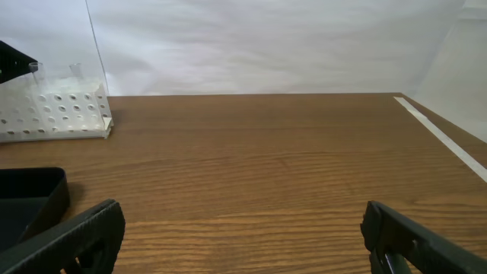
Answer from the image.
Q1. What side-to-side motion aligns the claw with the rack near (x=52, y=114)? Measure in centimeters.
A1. left 31.5

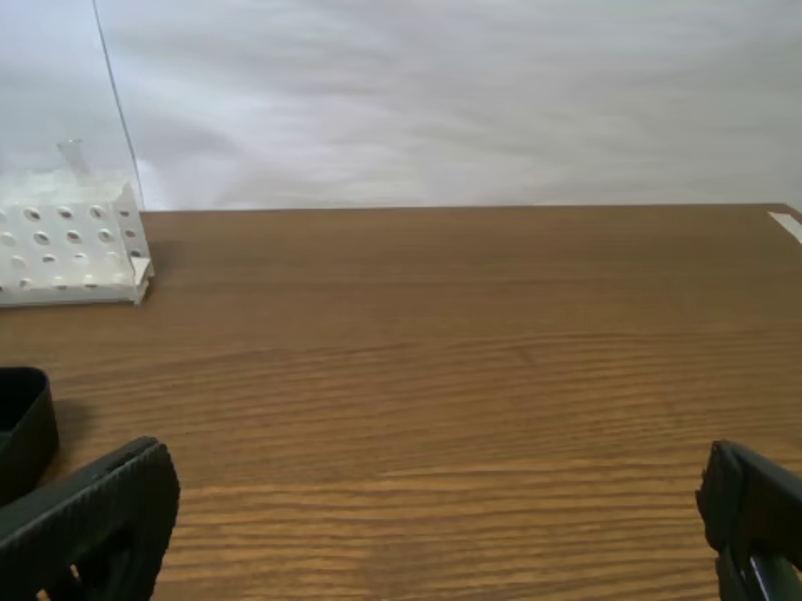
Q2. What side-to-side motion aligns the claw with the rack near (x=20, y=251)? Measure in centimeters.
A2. left 31.5

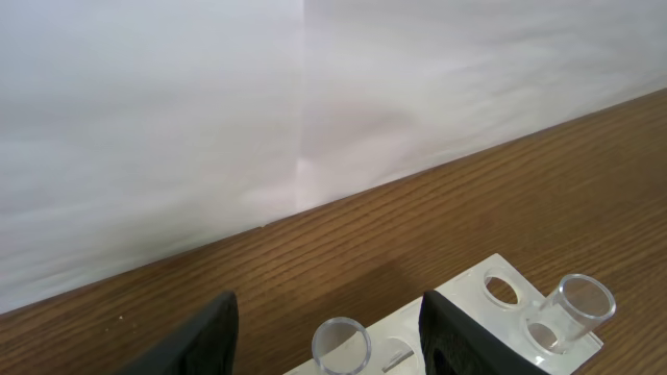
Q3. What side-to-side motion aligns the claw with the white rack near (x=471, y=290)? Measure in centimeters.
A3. right 6.2

